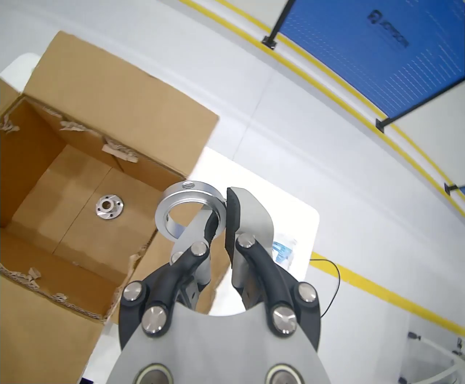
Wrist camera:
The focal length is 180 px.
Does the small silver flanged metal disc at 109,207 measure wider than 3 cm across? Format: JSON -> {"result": true}
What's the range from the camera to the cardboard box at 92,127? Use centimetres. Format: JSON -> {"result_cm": 26.5}
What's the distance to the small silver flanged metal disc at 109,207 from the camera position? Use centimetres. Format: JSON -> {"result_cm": 38.3}
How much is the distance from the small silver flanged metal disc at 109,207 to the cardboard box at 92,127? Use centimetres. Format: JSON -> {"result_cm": 18.7}
